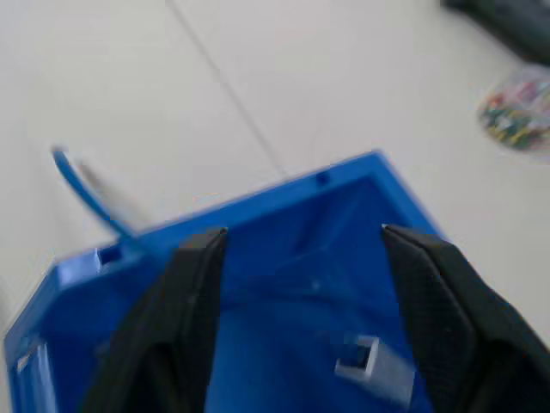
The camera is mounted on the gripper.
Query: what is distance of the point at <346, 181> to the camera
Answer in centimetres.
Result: 15.8 cm
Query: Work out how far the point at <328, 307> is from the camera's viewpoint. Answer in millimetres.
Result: 209 mm
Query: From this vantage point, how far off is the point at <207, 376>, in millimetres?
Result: 76 mm
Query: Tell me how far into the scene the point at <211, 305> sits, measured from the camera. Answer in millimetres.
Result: 78 mm
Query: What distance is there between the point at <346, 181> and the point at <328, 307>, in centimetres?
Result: 8.9 cm
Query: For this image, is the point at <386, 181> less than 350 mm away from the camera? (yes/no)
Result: Yes
